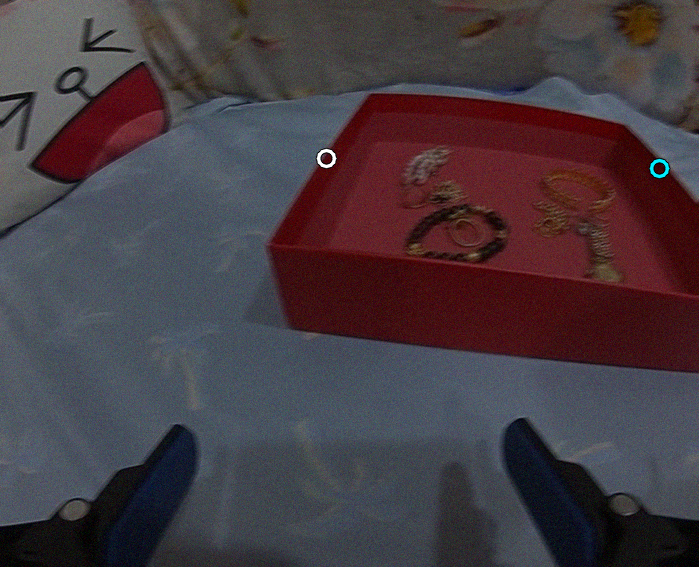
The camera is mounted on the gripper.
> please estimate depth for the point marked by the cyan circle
22.5 cm.
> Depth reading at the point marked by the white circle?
22.3 cm.
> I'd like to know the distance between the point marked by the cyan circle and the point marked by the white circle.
24.8 cm.
